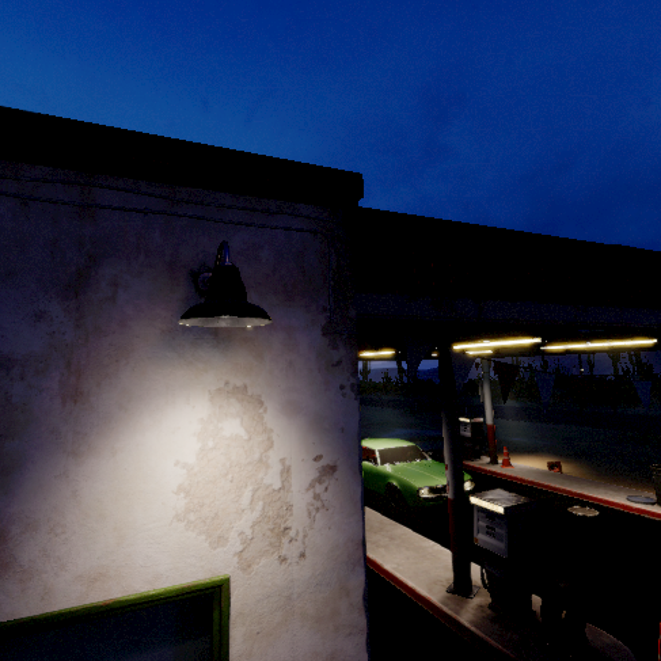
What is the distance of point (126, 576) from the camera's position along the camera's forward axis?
2.30 m

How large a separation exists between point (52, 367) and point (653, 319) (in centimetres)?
536

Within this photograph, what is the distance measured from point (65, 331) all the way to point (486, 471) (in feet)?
51.6

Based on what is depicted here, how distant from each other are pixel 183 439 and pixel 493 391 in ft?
165

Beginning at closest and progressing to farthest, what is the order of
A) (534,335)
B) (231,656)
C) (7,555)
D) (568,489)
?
(7,555)
(231,656)
(534,335)
(568,489)

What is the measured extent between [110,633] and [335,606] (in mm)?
1266

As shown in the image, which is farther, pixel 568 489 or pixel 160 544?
pixel 568 489

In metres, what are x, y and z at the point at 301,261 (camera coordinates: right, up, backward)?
(-0.20, 0.47, -2.91)

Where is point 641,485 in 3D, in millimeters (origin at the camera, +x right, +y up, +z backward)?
(9232, -4556, -13795)

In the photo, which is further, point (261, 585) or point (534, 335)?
point (534, 335)

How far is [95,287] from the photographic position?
233 cm

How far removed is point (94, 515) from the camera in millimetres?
2254

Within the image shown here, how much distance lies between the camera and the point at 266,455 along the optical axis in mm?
2685

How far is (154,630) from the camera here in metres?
2.39

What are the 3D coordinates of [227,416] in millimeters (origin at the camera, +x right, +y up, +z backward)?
(-618, -500, -2597)

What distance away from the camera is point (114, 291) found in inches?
93.4

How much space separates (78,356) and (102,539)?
94 cm

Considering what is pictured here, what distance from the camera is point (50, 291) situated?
223 centimetres

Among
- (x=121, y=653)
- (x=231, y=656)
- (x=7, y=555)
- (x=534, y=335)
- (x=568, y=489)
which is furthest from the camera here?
(x=568, y=489)

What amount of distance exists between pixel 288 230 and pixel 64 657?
8.46 ft

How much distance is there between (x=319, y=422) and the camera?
2.86m

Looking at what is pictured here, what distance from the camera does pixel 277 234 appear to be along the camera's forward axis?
9.33 ft

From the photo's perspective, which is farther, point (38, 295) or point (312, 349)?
point (312, 349)
